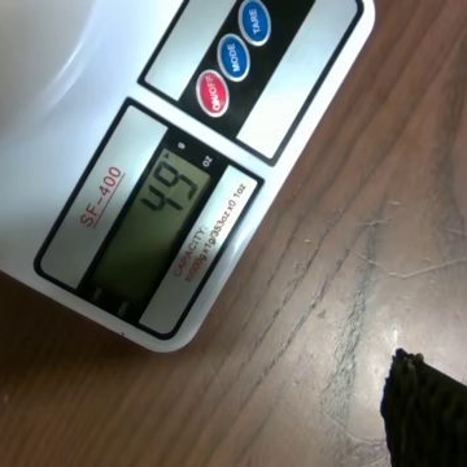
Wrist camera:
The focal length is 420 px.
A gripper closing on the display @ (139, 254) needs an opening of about 21 millimeters.
